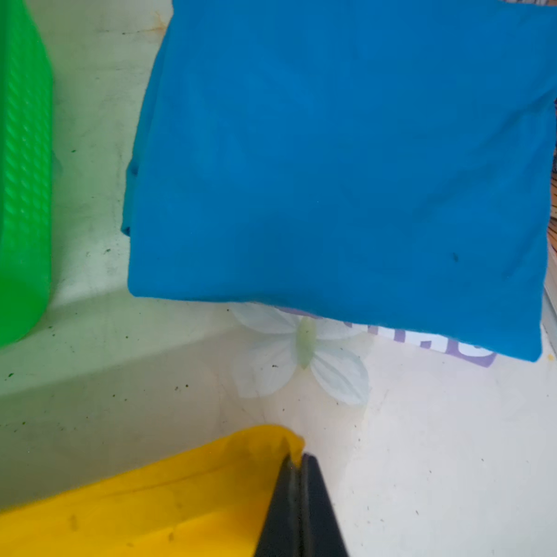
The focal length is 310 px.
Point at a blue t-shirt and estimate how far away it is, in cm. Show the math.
Location: (344, 159)
Opposite edges: (136, 135), (550, 183)
Apparent size = √((550 - 136)² + (183 - 135)²) = 417 px
Actual size ≈ 25.0 cm
Distance from the camera = focal length · actual size / apparent size = 310 · 25.0 / 417 = 18.6 cm
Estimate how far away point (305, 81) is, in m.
0.19
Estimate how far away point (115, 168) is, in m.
0.20
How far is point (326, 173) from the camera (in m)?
0.17
